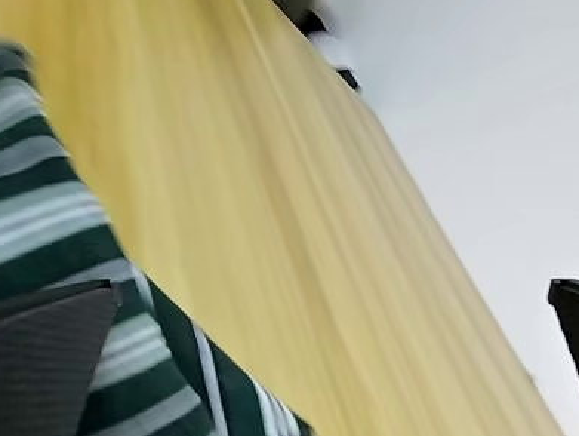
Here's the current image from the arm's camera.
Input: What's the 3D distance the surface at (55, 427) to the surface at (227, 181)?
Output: around 259 mm
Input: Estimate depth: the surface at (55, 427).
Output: around 77 mm
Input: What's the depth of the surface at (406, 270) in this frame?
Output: around 535 mm
